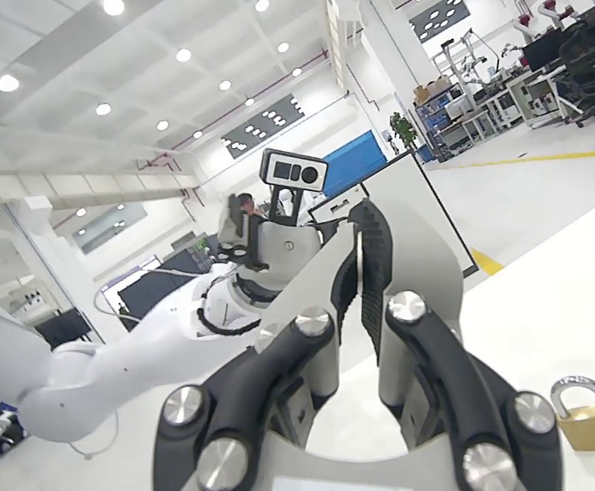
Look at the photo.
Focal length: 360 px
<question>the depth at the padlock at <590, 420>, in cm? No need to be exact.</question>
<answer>23 centimeters</answer>
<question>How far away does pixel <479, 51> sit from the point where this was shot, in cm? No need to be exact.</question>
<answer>576 centimeters</answer>
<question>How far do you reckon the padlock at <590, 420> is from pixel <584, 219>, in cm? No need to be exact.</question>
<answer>39 centimeters</answer>
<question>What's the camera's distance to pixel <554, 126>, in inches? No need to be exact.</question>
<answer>176 inches</answer>
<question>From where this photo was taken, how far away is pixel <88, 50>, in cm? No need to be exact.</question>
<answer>386 centimeters</answer>
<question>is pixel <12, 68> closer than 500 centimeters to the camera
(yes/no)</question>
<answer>yes</answer>
